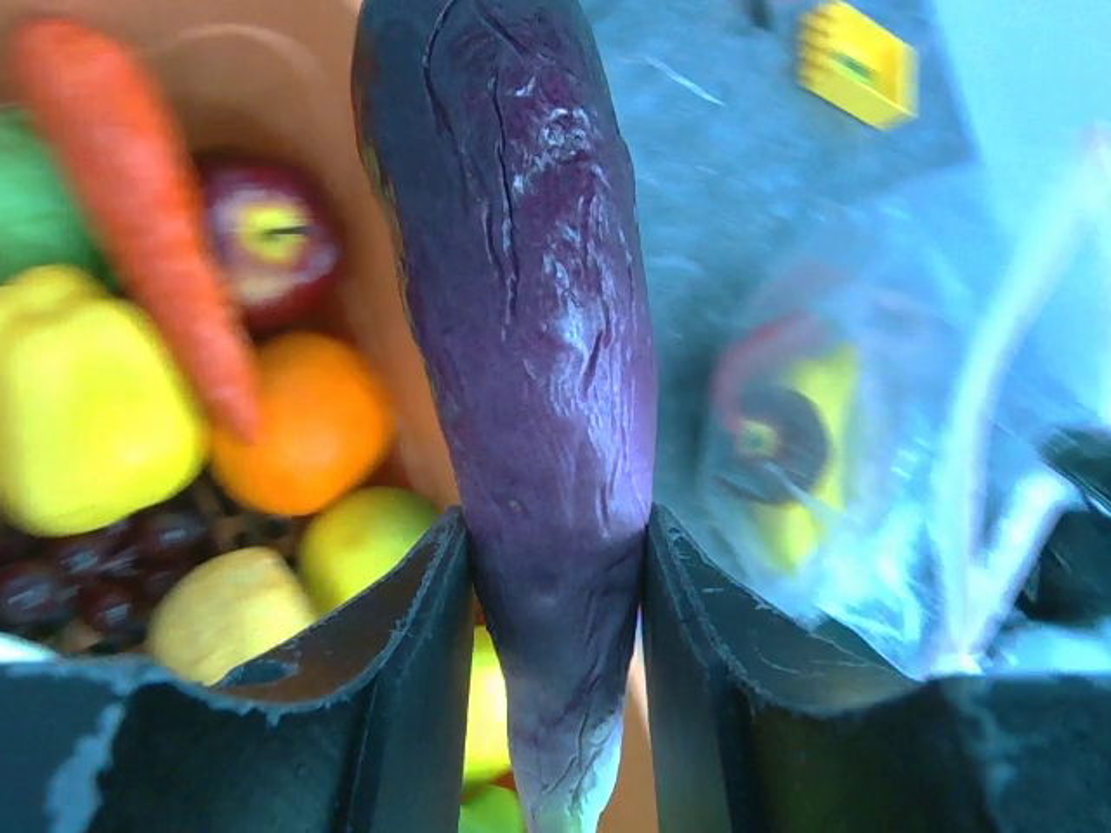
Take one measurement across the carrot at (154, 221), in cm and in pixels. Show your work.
Actual span: about 3.4 cm
Edge pixels: (105, 249), (198, 198)
Span in pixels = sqrt((198 - 105)^2 + (249 - 198)^2) = 106 px
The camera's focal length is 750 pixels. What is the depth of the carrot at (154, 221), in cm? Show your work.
Depth = focal length * actual span / span in pixels = 750 * 3.4 / 106 = 24.1 cm
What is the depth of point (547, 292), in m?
0.113
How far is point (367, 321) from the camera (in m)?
0.320
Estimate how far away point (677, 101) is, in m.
0.533
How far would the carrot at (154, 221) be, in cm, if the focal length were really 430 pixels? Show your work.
Depth = focal length * actual span / span in pixels = 430 * 3.4 / 106 = 13.8 cm
